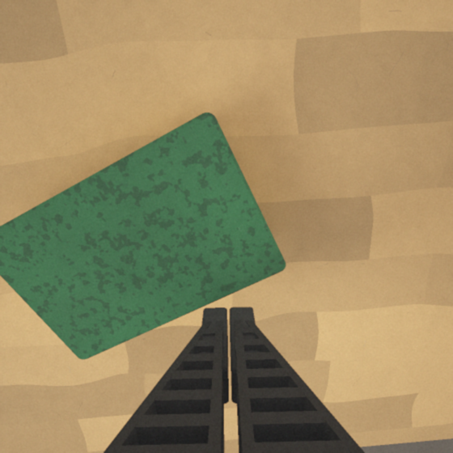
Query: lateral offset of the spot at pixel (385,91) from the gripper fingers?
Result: Right by 67mm.
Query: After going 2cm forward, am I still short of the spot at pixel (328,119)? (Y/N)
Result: Y.
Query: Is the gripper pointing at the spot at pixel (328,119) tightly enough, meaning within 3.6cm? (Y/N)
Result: N.
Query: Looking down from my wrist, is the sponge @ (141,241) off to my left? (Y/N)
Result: Y.
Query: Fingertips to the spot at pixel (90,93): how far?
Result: Approximately 110mm.
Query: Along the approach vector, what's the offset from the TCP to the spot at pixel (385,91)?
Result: Approximately 36mm.
